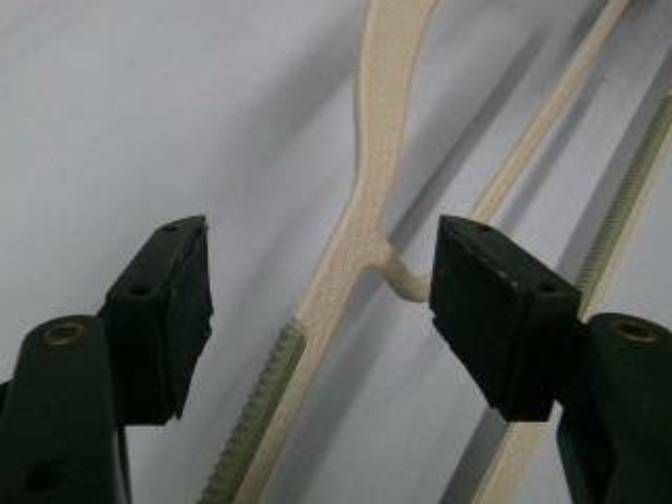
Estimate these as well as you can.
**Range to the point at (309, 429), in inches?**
5.2 in

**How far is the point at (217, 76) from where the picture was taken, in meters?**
0.169 m

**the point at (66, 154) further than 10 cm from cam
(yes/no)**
yes

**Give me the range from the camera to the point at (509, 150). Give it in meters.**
0.186 m

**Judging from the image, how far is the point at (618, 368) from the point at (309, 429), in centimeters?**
8.8 cm

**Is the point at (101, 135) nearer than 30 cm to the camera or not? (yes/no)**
yes

